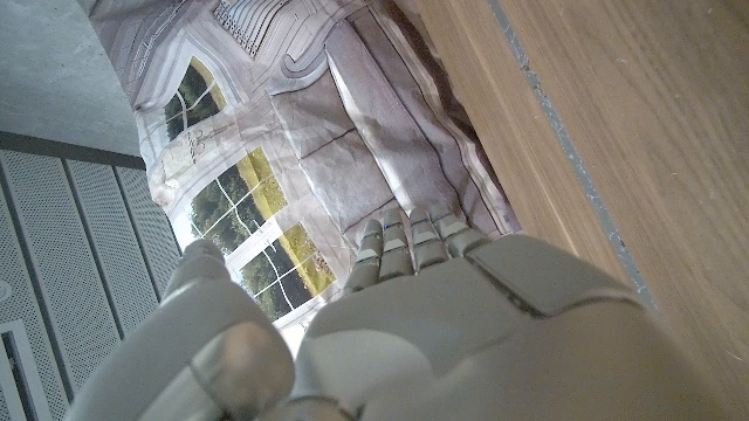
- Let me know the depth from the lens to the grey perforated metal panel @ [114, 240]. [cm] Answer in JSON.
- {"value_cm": 121.1}
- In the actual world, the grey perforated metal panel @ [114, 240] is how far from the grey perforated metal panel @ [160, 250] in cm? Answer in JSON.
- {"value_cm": 19.3}
